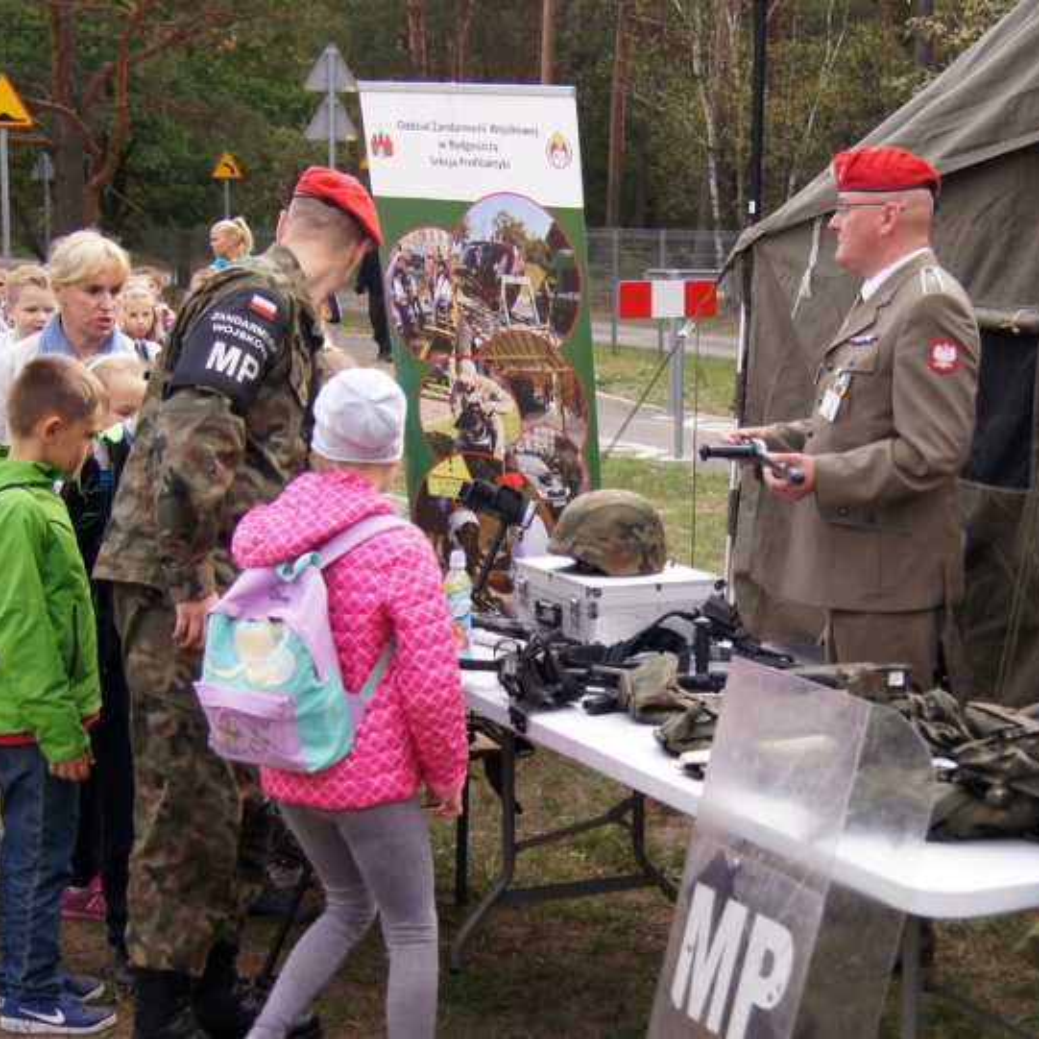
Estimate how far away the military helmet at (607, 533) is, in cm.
460.2
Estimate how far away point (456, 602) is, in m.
4.348
